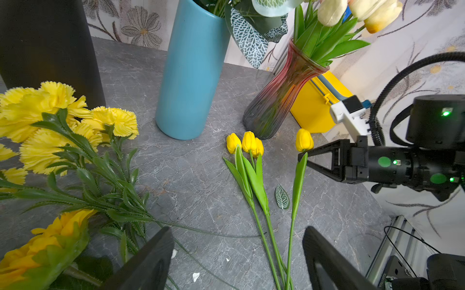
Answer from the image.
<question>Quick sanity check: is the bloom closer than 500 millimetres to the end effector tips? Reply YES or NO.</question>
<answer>YES</answer>
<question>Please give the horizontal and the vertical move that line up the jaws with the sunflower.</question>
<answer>left 156 millimetres; down 40 millimetres</answer>
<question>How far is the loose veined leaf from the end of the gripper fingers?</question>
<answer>287 millimetres</answer>
